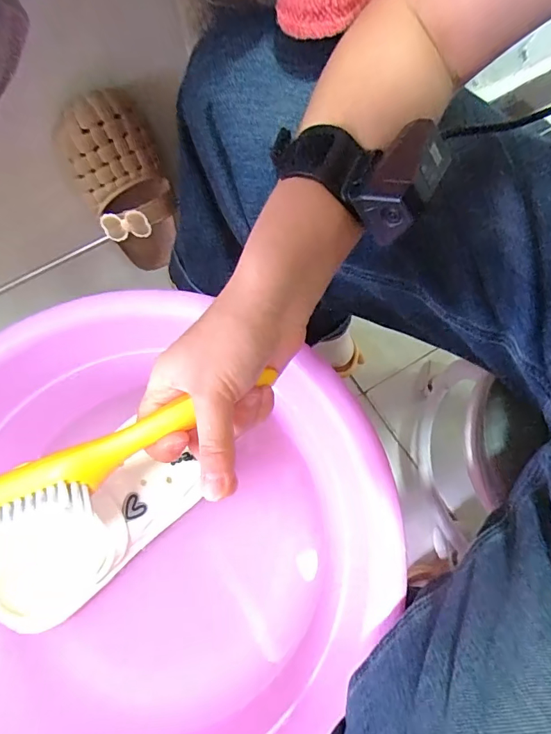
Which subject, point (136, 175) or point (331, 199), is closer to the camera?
point (331, 199)

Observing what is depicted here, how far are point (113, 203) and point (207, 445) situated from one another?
0.34m

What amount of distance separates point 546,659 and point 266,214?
26.8 cm

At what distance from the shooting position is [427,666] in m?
0.24

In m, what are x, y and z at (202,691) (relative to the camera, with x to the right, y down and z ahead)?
(-0.066, 0.295, 0.410)

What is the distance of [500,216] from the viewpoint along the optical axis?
35.9cm

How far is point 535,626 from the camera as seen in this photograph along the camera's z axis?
23.3 centimetres

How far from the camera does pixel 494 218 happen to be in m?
0.36

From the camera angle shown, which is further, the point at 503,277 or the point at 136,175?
the point at 136,175

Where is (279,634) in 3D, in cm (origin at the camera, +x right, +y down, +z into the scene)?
(0.4, 25.7, 43.4)

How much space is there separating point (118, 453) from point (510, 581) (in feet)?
0.78

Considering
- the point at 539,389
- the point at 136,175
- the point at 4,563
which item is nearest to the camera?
the point at 4,563

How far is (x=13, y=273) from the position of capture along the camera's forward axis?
53.5cm

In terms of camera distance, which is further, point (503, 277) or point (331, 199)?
point (503, 277)

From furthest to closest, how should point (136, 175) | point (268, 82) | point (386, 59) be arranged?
point (136, 175) → point (268, 82) → point (386, 59)

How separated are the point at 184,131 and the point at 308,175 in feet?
0.55

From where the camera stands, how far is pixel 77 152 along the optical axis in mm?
410

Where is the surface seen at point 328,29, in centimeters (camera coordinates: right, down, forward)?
(3.2, -20.7, 27.7)

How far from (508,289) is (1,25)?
0.40 m

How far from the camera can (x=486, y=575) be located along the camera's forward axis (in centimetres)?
27.9

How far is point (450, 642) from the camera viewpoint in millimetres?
246

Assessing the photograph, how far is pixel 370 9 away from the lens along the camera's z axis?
27.8 centimetres

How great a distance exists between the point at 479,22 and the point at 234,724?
20.72 inches
